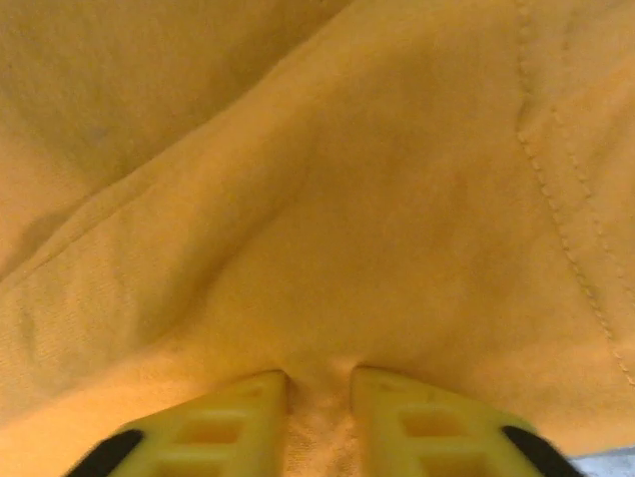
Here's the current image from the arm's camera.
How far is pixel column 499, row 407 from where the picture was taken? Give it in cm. 9.3 centimeters
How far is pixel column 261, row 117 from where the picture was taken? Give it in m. 0.067 meters
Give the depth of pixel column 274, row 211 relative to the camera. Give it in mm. 75 millimeters
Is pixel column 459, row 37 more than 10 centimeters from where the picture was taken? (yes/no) No
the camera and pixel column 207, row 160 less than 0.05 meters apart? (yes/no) No
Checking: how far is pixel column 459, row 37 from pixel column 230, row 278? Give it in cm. 6.1 centimeters
